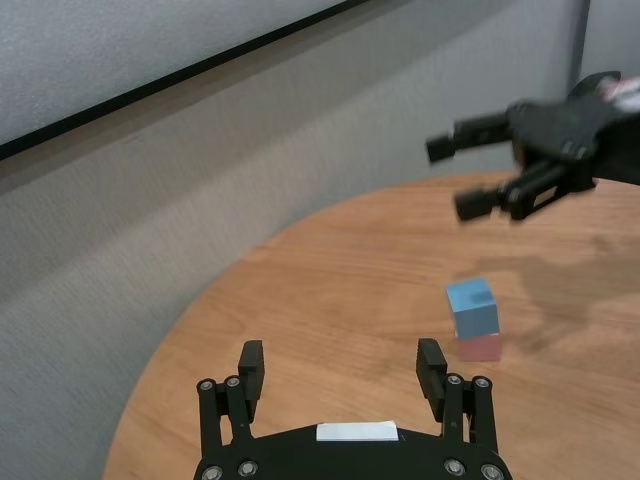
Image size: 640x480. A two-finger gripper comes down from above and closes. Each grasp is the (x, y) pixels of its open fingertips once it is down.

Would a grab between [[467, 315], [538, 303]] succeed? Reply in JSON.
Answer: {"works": false, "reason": "finger_hits_object"}

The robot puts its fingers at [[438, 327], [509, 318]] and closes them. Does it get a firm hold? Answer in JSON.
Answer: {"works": true}

